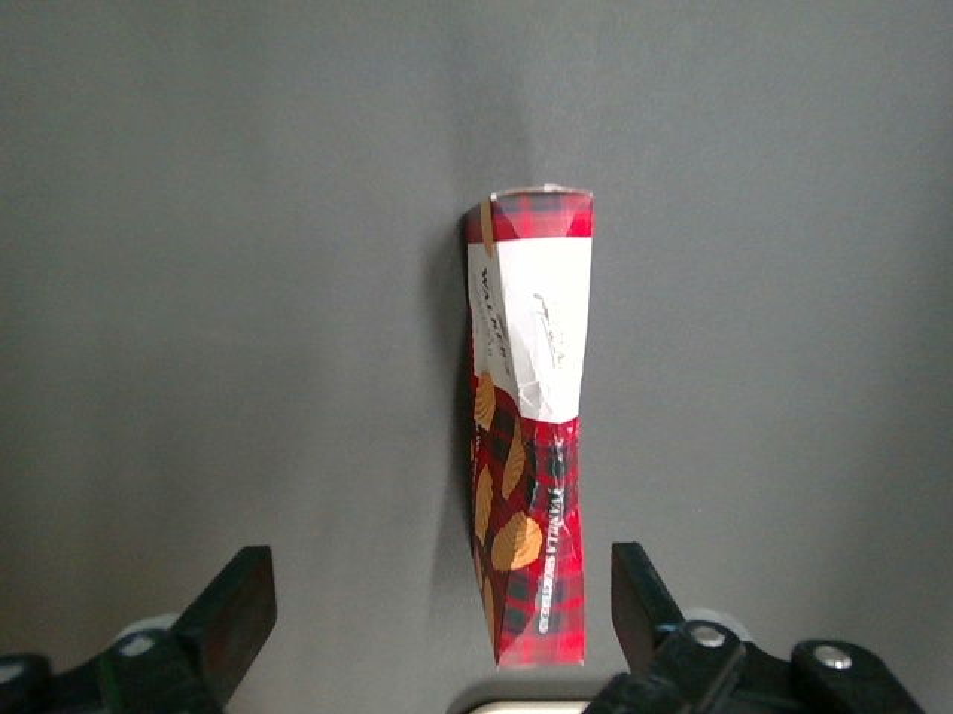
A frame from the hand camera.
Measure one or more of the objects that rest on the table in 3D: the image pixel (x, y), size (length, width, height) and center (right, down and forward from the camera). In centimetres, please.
red plaid cookie box: [529, 250]; [20.7, 4.7, 11.2]; [2.1, 3.0, 28.6] cm

